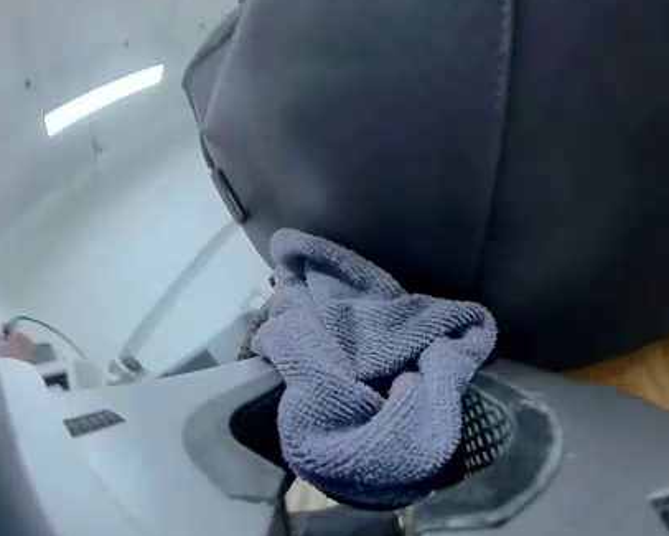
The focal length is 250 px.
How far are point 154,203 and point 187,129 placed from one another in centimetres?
132.3

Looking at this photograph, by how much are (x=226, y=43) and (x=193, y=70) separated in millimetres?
42

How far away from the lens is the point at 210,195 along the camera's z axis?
337.9 cm

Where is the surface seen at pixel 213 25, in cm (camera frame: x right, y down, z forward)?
(-173.1, -300.1, 221.3)

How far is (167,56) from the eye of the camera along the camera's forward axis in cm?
211.5

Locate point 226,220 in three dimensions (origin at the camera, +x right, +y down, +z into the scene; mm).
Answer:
(-1561, -646, 3472)

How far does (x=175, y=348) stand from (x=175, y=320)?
0.321m

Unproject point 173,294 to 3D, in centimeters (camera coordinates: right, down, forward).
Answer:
(-193.9, 36.4, 286.5)

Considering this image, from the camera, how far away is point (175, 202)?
3.064 m

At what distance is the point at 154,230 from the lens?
2.840 metres

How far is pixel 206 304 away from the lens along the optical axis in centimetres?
307.6

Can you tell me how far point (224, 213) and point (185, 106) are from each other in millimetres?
1780

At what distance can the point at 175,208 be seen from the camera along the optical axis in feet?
10.017

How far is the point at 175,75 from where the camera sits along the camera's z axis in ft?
8.043

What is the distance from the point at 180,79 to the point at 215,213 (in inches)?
76.01

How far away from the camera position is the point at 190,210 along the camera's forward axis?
3.179 meters

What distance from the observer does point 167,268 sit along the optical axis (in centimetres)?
287.4
